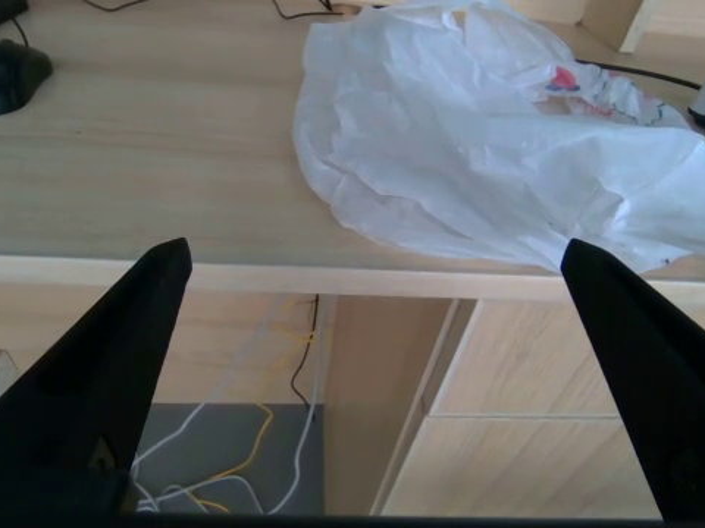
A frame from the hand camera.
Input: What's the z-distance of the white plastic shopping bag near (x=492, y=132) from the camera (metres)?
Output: roughly 0.215 m
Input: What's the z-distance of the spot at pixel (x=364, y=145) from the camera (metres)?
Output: roughly 0.308 m
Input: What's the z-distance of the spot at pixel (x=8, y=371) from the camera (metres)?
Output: roughly 1.032 m
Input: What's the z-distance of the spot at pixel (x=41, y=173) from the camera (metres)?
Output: roughly 0.307 m
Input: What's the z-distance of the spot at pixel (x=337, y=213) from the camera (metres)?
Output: roughly 0.294 m
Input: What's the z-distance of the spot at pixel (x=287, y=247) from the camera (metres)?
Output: roughly 0.282 m
